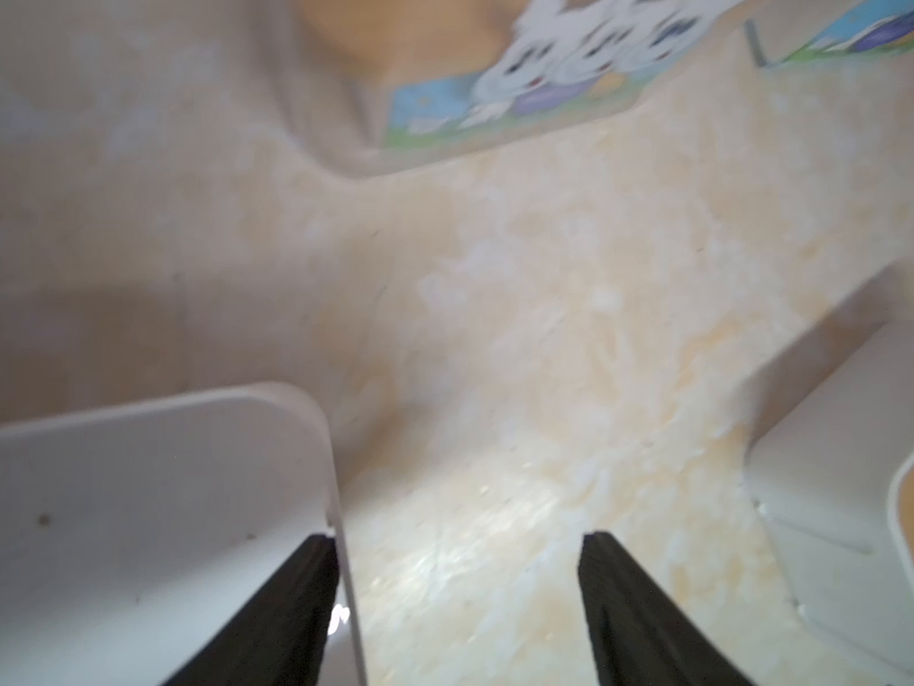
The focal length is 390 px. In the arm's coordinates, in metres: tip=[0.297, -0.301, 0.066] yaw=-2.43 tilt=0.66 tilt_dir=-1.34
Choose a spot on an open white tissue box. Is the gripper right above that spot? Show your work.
Open white tissue box: at (139, 475)
Spot straight below the gripper: (407, 497)
Error right in the picture ≈ -0.085 m
Error up in the picture ≈ 0.014 m
Picture right, in the arm's axes = (cos(yaw), sin(yaw)) = (cos(-2.43), sin(-2.43)) = (-0.757, -0.653)
Picture up, in the arm's axes = (-sin(yaw), cos(yaw)) = (0.653, -0.757)
Move = error right × picture right + error up × picture up = -0.085 × (-0.757, -0.653) + 0.014 × (0.653, -0.757) = (0.073, 0.045) m
Goal = tip + move = (0.297, -0.301) + (0.073, 0.045) = (0.370, -0.256) m
Length of the move = √(0.073² + 0.045²) = 0.086 m
Lined up (within 0.02 m)? 0.086 ≥ 0.02, so no
